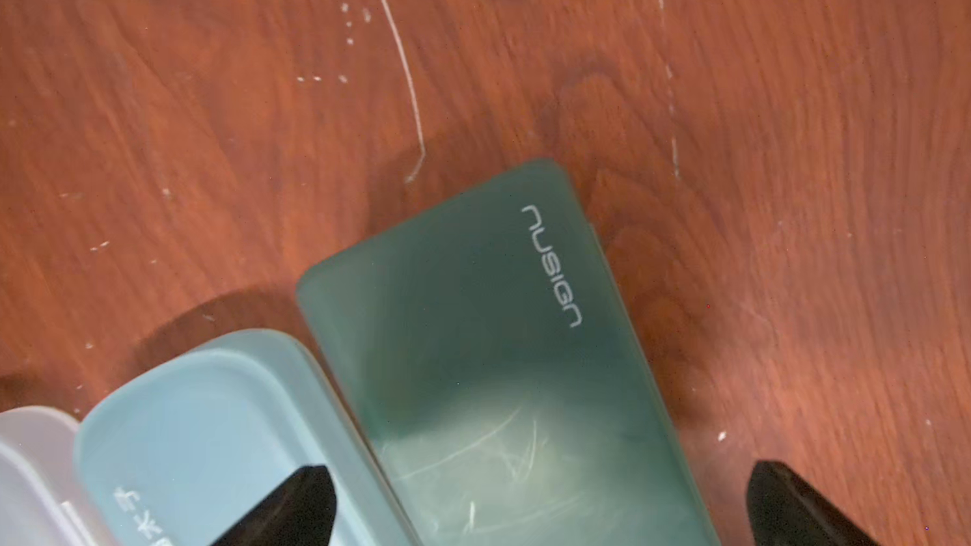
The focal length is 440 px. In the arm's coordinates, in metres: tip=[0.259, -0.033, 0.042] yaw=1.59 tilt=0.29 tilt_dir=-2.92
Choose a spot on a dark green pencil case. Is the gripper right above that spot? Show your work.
Dark green pencil case: pixel (513, 385)
Going straight down, the gripper lands at: (555, 486)
Error right in the picture ~ -0.010 m
Error up in the picture ~ 0.023 m
Picture right, in the arm's axes = (cos(yaw), sin(yaw)) = (cos(1.59), sin(1.59)) = (-0.019, 1.000)
Picture up, in the arm's axes = (-sin(yaw), cos(yaw)) = (-1.000, -0.019)
Move = error right * picture right + error up * picture up = -0.010 * (-0.019, 1.000) + 0.023 * (-1.000, -0.019) = (-0.023, -0.010) m
New position = tip + move = (0.259, -0.033) + (-0.023, -0.010) = (0.236, -0.043) m
Distance to move = sqrt((-0.023)**2 + (-0.010)**2) = 0.025 m
Lined up (within 0.02 m)? 0.025 >= 0.02, so no
